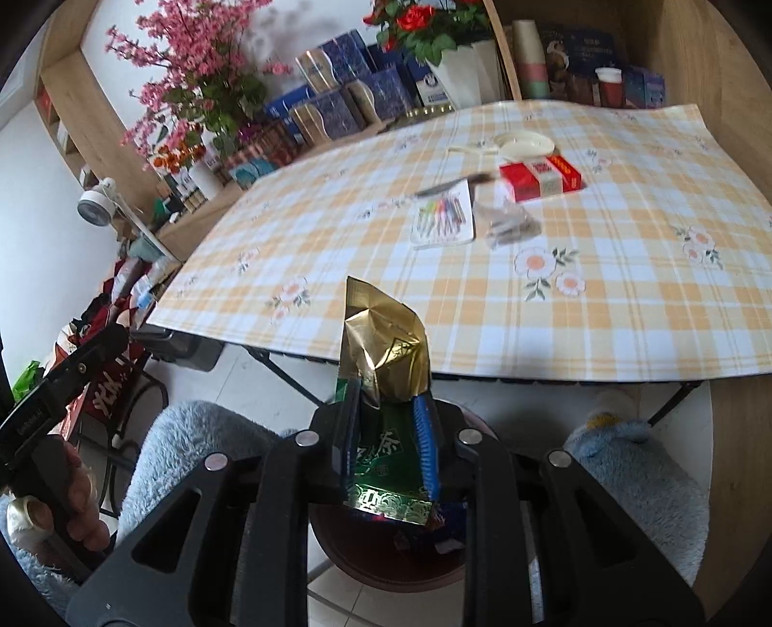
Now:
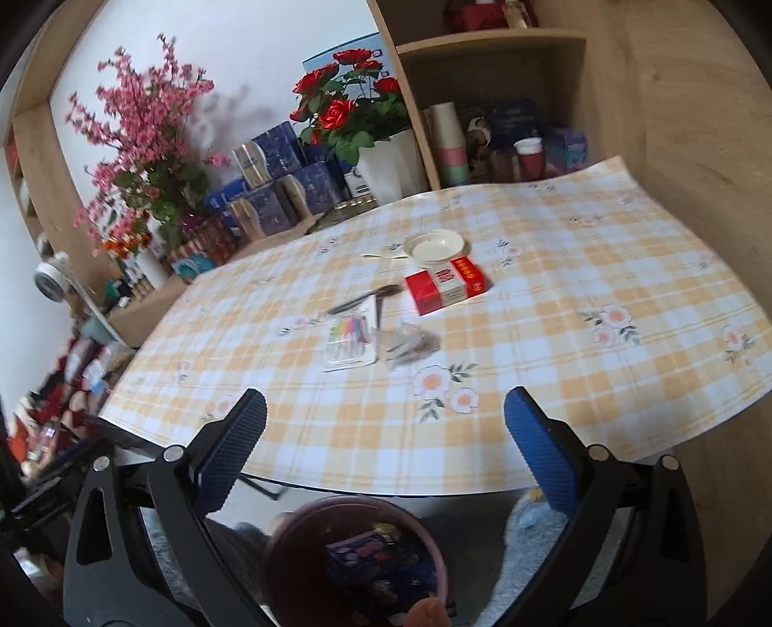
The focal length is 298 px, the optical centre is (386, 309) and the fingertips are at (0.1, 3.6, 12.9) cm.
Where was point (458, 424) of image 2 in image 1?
[566, 307]
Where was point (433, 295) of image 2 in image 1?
[530, 184]
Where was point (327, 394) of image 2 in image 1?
[420, 270]
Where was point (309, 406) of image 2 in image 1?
[398, 282]
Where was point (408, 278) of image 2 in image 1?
[503, 168]
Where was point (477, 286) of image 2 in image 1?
[573, 182]
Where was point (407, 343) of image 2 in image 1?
[510, 221]
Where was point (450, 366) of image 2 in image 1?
[553, 250]
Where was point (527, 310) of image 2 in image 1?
[622, 213]
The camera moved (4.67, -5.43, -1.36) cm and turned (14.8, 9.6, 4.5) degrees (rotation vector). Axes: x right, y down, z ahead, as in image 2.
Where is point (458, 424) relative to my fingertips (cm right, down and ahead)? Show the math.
Same point in image 1: (566, 307)
Lens distortion: too large to triangulate
Estimated depth ≈ 23.1 cm
Right of the camera ≈ 6.0 cm
Down from the camera ≈ 9.7 cm
Offset = (right, down, depth) - fingertips = (6.0, 9.7, 23.1) - (0.1, 3.6, 12.9) = (5.9, 6.1, 10.2) cm
Is that point where the fingertips would close? no
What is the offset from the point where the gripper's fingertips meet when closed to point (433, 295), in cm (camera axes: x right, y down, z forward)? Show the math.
Same point in image 1: (530, 184)
Lens distortion: too large to triangulate
Estimated depth ≈ 33.8 cm
Right of the camera = (x - centre x) × depth / focal length = (433 - 386) × 33.8 / 298 = 5.3 cm
Down from the camera = (y - centre y) × depth / focal length = (295 - 309) × 33.8 / 298 = -1.6 cm
Offset = (right, down, depth) - fingertips = (5.3, -1.6, 33.8) - (0.1, 3.6, 12.9) = (5.2, -5.2, 20.9) cm
Is that point where the fingertips would close? no
